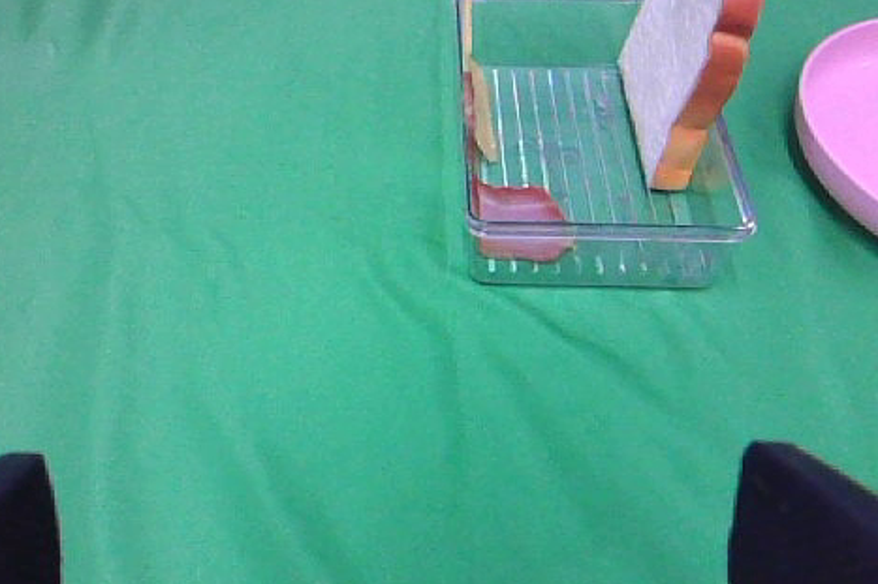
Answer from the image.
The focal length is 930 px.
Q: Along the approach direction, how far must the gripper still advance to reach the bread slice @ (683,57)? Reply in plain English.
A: The bread slice @ (683,57): 37 centimeters.
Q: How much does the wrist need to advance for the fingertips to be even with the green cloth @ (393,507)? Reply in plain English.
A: Still 22 centimeters.
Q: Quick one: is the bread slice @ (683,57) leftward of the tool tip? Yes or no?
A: No
